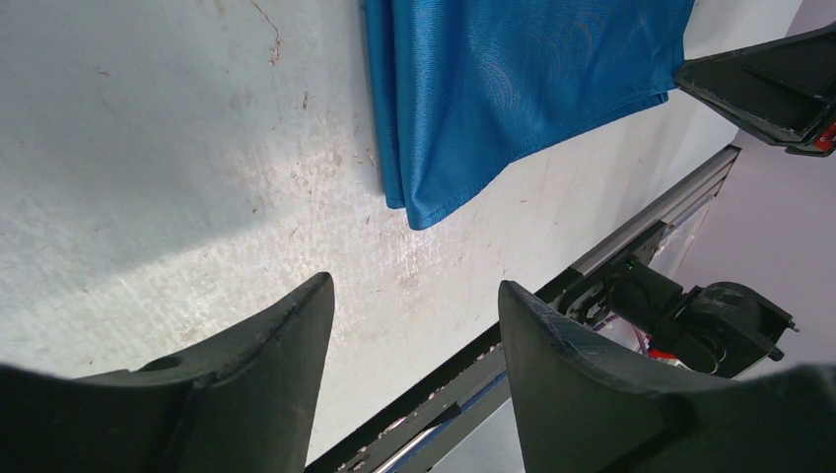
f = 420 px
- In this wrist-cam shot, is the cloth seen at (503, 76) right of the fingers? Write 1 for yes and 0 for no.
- 1
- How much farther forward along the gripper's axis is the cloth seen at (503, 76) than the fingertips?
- 100 millimeters forward.
